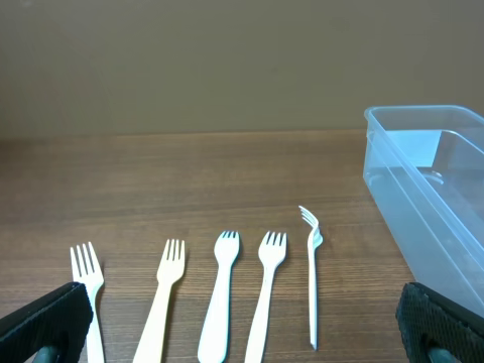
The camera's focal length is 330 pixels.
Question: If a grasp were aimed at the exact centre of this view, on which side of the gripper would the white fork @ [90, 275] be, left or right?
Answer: Left

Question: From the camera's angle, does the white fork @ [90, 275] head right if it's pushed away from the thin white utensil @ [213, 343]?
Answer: No

